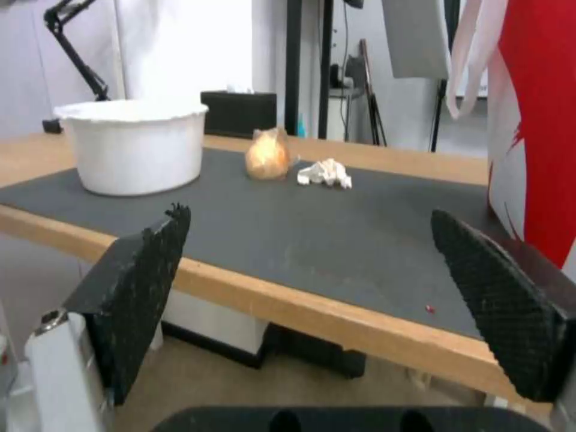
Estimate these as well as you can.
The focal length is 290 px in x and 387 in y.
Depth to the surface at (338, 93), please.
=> Somewhere near 1977 millimeters.
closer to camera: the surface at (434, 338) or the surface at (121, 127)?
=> The surface at (434, 338) is in front.
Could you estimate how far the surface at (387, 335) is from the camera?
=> Roughly 241 millimeters.
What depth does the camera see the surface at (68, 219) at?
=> 394 millimeters from the camera.
